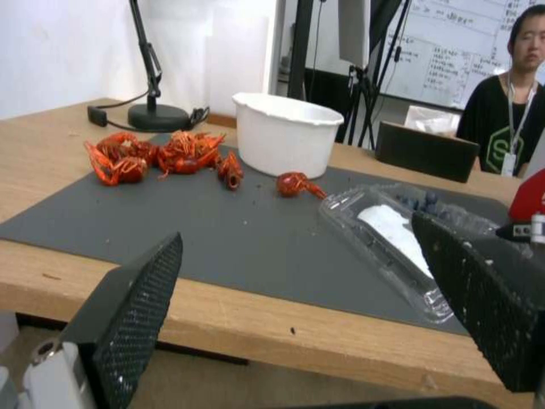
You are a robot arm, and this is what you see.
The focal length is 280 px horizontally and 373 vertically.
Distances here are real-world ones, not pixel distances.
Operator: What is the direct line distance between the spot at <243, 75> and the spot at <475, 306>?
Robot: approx. 74.1 centimeters
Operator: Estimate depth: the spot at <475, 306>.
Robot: approx. 8.4 centimeters
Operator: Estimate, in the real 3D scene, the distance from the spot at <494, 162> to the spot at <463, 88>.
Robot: approx. 86.4 centimeters
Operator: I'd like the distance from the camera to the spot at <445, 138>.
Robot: approx. 67.9 centimeters
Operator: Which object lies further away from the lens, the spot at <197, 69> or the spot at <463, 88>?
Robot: the spot at <463, 88>
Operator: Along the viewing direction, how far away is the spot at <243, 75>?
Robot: approx. 75.1 centimeters
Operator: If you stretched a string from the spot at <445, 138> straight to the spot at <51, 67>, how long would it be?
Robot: approx. 111.3 centimeters
